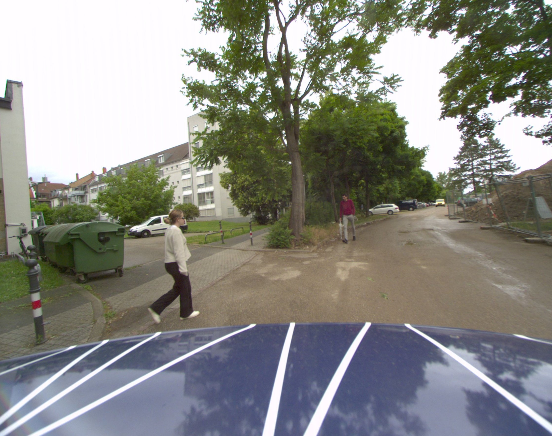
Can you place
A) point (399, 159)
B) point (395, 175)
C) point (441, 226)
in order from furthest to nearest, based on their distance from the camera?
point (395, 175), point (399, 159), point (441, 226)

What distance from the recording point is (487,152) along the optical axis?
49.3 meters

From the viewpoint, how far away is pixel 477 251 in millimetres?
6185

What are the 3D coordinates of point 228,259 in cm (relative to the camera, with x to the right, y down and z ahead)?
(-164, 146, 818)

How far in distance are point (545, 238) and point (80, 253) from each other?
1306 cm

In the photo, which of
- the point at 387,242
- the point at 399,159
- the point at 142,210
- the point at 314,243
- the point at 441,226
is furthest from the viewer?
the point at 142,210

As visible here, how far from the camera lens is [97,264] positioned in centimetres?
574

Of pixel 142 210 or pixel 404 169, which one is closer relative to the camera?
pixel 404 169

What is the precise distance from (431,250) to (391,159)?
14.8m

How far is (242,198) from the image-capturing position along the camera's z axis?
23.3 metres

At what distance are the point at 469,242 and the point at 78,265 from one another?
11.6 metres

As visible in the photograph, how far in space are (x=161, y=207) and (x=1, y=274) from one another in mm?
22151

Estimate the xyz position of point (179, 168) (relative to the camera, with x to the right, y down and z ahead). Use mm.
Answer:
(-18684, -9638, 45066)

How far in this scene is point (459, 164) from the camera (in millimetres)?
55583

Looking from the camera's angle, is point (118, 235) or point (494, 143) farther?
point (494, 143)

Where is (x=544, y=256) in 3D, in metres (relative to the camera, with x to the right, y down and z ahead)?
(6.86, 0.98, 5.22)

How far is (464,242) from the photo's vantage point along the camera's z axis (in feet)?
25.2

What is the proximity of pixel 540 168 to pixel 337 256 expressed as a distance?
70.3 feet

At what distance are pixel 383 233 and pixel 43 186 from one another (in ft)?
61.5

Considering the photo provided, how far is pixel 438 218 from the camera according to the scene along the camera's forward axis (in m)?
16.6

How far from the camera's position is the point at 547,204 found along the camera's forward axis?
9900 mm

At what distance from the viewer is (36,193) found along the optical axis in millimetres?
14958

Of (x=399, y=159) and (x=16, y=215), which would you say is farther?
(x=399, y=159)
